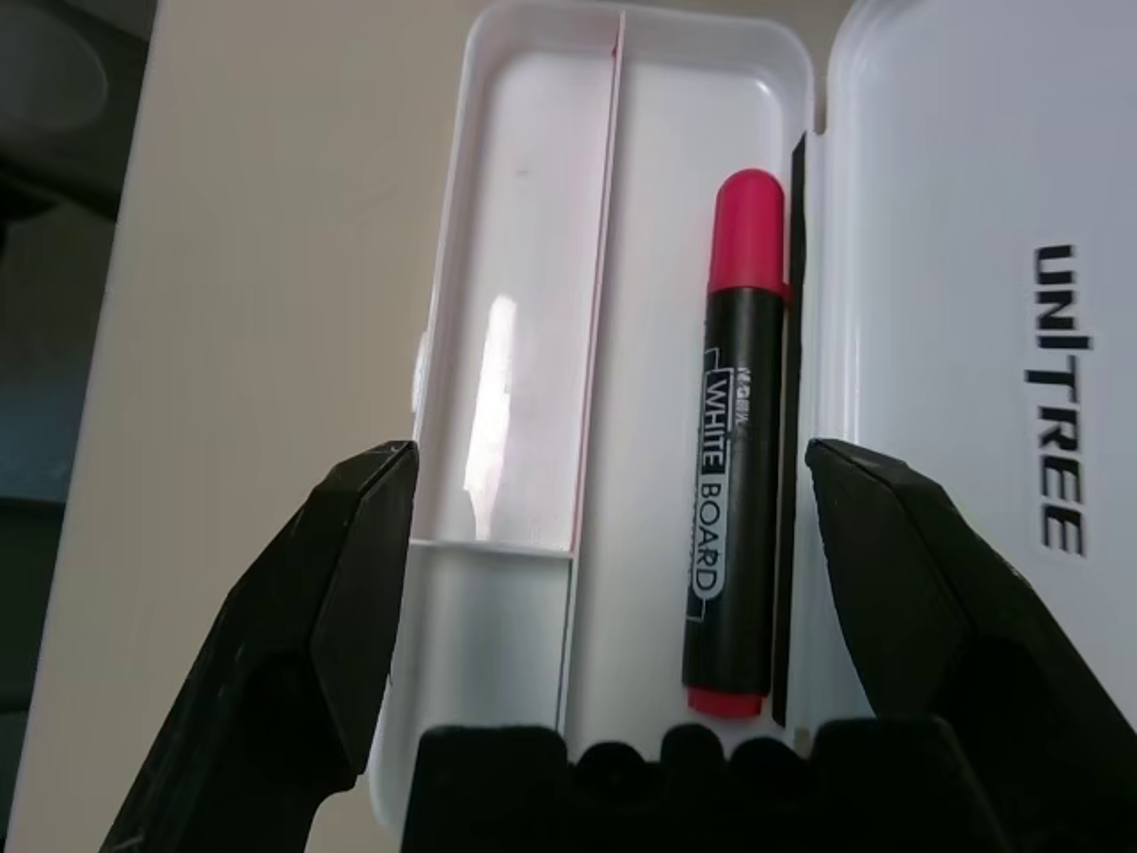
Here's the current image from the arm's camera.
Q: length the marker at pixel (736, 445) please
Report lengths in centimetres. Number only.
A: 12.2
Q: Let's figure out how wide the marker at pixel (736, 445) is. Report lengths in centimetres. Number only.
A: 1.7
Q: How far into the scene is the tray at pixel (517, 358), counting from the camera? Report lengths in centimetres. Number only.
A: 16.4
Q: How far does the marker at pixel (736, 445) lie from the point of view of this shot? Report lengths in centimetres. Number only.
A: 15.0
